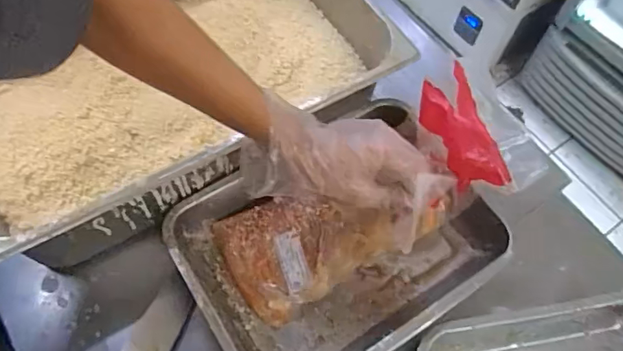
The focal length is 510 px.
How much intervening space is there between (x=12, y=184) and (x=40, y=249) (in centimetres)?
8.6

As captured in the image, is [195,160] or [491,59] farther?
[491,59]

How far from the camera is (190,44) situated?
0.416 meters

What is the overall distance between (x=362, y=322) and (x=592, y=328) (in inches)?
10.84

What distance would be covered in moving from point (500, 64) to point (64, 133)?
1688mm

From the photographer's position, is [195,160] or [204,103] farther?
[195,160]

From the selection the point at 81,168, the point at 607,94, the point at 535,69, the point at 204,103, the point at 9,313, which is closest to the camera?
the point at 204,103

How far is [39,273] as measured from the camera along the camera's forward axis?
24.01 inches

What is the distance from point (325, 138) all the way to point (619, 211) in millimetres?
1684

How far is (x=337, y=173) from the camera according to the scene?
0.453 m

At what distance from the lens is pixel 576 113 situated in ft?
5.868

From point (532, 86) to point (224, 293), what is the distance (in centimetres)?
164.9

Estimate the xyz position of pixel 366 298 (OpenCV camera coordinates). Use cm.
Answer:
(6.8, 15.2, 62.6)

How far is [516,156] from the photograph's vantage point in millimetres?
573

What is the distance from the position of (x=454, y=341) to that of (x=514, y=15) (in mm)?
1495

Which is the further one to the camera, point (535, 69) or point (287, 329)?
point (535, 69)

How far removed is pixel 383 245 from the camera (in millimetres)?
544

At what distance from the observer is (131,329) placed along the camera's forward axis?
59.0 centimetres

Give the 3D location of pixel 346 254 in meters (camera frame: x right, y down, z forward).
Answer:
(0.039, 0.086, 0.557)

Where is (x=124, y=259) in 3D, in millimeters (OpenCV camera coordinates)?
(-230, 103, 624)

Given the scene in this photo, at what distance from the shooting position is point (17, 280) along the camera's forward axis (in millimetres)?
605

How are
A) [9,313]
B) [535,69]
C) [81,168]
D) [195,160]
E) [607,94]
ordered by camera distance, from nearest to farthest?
[195,160] → [9,313] → [81,168] → [607,94] → [535,69]

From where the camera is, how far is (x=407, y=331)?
0.543 meters
